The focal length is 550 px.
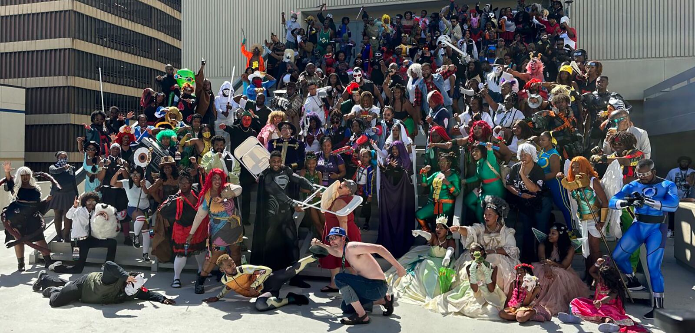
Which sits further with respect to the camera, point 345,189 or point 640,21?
point 640,21

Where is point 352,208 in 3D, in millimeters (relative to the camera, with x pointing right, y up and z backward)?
(64, -533, -6988)

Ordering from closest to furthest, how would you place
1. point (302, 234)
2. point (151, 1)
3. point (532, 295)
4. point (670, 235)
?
1. point (532, 295)
2. point (302, 234)
3. point (670, 235)
4. point (151, 1)

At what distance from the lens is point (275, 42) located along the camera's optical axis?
15102mm

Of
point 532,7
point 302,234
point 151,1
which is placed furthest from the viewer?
point 151,1

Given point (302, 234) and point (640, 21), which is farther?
point (640, 21)

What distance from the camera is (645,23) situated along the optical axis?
16.4m

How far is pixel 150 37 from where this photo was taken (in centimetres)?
4016

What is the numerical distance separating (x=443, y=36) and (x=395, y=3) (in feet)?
21.4

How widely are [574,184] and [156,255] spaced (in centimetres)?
581

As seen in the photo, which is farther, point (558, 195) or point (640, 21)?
point (640, 21)

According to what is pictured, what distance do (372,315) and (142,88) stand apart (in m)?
37.5

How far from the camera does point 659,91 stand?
14773mm

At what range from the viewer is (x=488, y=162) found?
7535mm

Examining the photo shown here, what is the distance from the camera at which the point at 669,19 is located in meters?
16.3

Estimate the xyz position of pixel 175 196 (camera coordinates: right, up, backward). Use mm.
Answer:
(-2486, -433, -7887)

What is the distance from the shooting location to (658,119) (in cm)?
1484

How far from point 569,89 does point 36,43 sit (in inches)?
1358

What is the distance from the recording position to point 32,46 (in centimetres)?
3412

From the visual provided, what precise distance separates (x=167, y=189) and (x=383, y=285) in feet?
13.3

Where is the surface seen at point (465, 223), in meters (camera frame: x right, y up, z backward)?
(1.69, -0.81, -7.78)

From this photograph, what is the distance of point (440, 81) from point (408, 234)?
382cm

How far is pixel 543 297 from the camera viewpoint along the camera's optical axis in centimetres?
632
